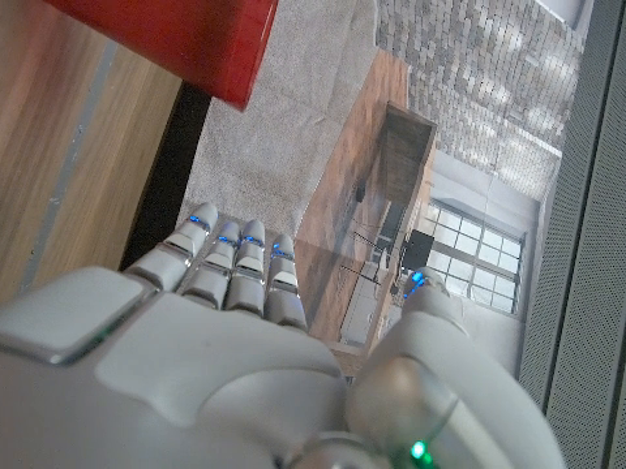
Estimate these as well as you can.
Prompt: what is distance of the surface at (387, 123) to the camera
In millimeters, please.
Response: 594

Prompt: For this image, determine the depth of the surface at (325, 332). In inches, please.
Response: 21.5

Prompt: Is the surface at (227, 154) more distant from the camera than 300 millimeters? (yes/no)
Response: yes

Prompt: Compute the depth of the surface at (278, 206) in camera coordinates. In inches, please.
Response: 20.5

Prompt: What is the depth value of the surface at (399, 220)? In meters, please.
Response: 0.599

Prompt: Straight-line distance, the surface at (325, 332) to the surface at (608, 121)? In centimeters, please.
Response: 162.2

